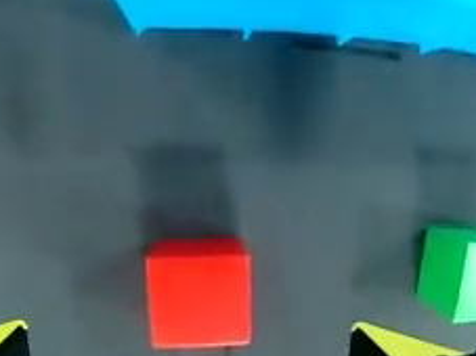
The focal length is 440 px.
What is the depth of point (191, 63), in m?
0.149
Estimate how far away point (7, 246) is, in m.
0.151
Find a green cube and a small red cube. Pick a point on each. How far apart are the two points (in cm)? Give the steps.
Green cube: pixel (468, 264), depth: about 12.0 cm
Small red cube: pixel (198, 279), depth: about 12.3 cm
Gap in the image plane: about 8.8 cm
Depth gap = 12.3 - 12.0 = 0.3 cm
Total distance = sqrt(gap in the image plane^2 + depth gap^2) = sqrt(8.8^2 + 0.3^2) = 8.8 cm
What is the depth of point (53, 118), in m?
0.150
